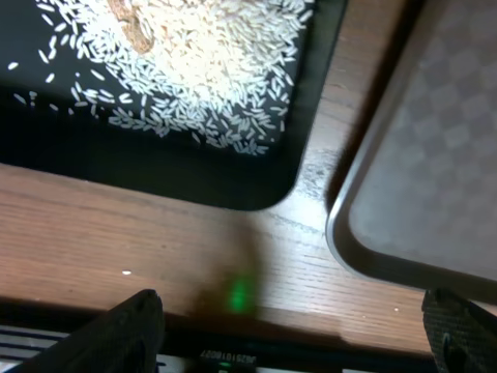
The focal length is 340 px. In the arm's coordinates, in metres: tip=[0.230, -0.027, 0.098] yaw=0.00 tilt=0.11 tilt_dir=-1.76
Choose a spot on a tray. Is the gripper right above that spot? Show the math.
Tray: at (475, 211)
Going straight down, the gripper lands at: (292, 174)
Gap right in the picture ≈ 0.115 m
Gap up in the picture ≈ -0.045 m
Picture right, in the arm's axes = (cos(yaw), sin(yaw)) = (cos(0.00), sin(0.00)) = (1.000, 0.000)
Picture up, in the arm's axes = (-sin(yaw), cos(yaw)) = (0.000, 1.000)
Move = gap right × picture right + gap up × picture up = 0.115 × (1.000, 0.000) + (-0.045) × (0.000, 1.000) = (0.115, -0.045) m
New position = tip + move = (0.230, -0.027) + (0.115, -0.045) = (0.345, -0.072) m
Distance to move = √(0.115² + (-0.045)²) = 0.123 m
Lined up (within 0.02 m)? 0.123 ≥ 0.02, so no
